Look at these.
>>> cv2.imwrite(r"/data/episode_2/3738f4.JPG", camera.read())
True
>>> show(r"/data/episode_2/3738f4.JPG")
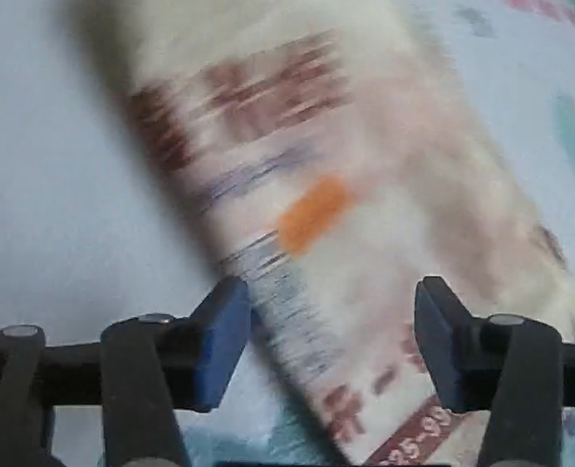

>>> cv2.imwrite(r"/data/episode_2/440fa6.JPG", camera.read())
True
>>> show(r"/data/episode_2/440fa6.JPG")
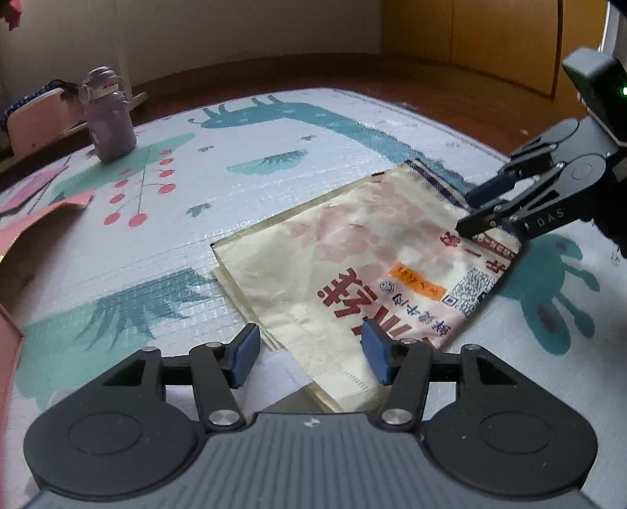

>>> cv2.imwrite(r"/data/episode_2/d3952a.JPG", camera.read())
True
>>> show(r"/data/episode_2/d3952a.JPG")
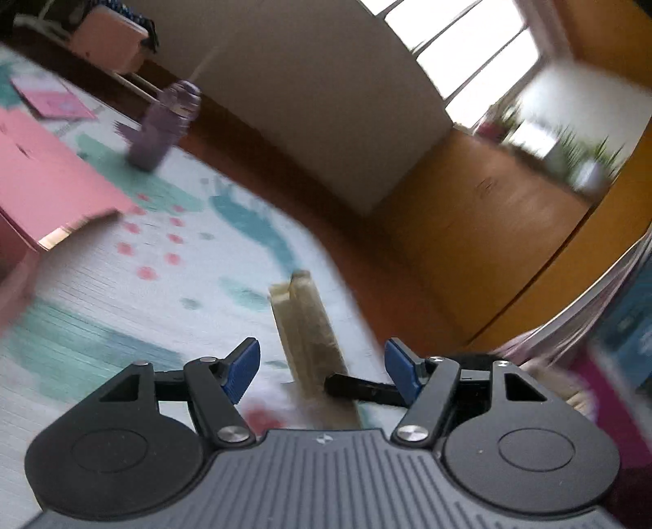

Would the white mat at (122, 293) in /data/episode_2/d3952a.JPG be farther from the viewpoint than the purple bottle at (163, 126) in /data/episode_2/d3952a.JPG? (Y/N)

N

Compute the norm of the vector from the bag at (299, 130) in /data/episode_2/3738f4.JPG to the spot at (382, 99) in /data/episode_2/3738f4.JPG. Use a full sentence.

The 3D distance between the bag at (299, 130) in /data/episode_2/3738f4.JPG and the spot at (382, 99) in /data/episode_2/3738f4.JPG comes to 0.046 metres.

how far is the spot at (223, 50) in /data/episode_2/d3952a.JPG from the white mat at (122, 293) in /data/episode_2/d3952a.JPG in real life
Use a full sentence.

The vector from the white mat at (122, 293) in /data/episode_2/d3952a.JPG to the spot at (223, 50) in /data/episode_2/d3952a.JPG has a length of 1.355 metres.

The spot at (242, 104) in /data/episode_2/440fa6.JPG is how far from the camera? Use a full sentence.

The z-distance from the camera to the spot at (242, 104) in /data/episode_2/440fa6.JPG is 0.632 metres.

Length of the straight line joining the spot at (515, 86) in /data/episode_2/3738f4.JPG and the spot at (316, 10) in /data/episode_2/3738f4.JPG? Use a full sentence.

The Euclidean distance from the spot at (515, 86) in /data/episode_2/3738f4.JPG to the spot at (316, 10) in /data/episode_2/3738f4.JPG measures 0.166 metres.

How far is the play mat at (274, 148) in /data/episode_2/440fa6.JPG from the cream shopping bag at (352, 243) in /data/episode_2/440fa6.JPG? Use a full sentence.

The segment joining the play mat at (274, 148) in /data/episode_2/440fa6.JPG and the cream shopping bag at (352, 243) in /data/episode_2/440fa6.JPG has a length of 0.238 metres.

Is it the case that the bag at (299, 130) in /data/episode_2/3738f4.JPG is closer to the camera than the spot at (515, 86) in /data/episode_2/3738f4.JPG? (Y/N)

Y

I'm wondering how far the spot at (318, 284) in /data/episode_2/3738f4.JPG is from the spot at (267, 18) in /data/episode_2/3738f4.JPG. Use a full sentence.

The spot at (267, 18) in /data/episode_2/3738f4.JPG and the spot at (318, 284) in /data/episode_2/3738f4.JPG are 0.101 metres apart.

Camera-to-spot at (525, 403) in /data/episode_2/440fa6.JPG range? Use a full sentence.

Measured from the camera, the spot at (525, 403) in /data/episode_2/440fa6.JPG is 0.053 metres away.

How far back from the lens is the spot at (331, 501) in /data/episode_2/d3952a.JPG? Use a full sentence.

The spot at (331, 501) in /data/episode_2/d3952a.JPG lies at roughly 0.040 metres from the camera.

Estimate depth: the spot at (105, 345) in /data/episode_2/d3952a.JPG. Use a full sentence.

The range from the camera to the spot at (105, 345) in /data/episode_2/d3952a.JPG is 0.222 metres.

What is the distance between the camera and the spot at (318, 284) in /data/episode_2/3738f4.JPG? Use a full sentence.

The spot at (318, 284) in /data/episode_2/3738f4.JPG sits 0.211 metres from the camera.

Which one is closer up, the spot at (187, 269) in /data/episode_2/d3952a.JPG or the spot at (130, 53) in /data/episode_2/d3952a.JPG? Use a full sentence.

When the spot at (187, 269) in /data/episode_2/d3952a.JPG and the spot at (130, 53) in /data/episode_2/d3952a.JPG are compared by distance to the camera, the closer is the spot at (187, 269) in /data/episode_2/d3952a.JPG.

